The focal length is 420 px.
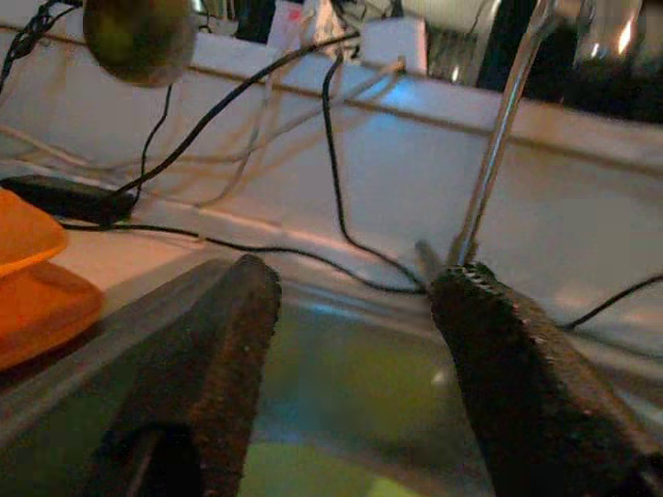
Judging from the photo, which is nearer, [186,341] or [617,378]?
[186,341]

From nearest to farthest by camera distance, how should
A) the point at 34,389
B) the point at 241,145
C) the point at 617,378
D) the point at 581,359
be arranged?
the point at 581,359, the point at 34,389, the point at 617,378, the point at 241,145

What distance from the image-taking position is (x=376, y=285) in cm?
46.4

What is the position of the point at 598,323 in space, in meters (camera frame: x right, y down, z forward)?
(0.293, 0.086, 0.445)

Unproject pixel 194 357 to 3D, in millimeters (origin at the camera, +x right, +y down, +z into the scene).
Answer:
(-21, 17, 63)

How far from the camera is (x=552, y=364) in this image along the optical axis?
0.209 ft

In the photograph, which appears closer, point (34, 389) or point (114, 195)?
point (34, 389)

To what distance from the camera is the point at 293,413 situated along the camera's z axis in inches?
16.23

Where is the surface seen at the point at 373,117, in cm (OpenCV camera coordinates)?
(4.6, -13.4, 43.1)

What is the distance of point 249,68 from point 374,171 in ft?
0.565

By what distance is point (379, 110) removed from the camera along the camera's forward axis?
1.406ft

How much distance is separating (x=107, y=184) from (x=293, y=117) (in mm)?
249

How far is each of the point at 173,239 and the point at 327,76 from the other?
25.1 centimetres

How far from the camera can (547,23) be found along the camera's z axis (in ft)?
1.089

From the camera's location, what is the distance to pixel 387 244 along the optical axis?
1.525 feet

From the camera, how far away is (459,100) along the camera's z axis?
0.409 metres

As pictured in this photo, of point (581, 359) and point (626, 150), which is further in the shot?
point (626, 150)

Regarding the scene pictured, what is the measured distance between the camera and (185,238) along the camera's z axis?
1.592 feet

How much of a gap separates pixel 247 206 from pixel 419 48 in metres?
0.253

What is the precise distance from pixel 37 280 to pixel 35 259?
0.357ft

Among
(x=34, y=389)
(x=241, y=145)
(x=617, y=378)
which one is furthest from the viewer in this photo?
(x=241, y=145)

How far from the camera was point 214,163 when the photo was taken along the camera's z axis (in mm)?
474

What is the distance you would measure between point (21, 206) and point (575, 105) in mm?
521
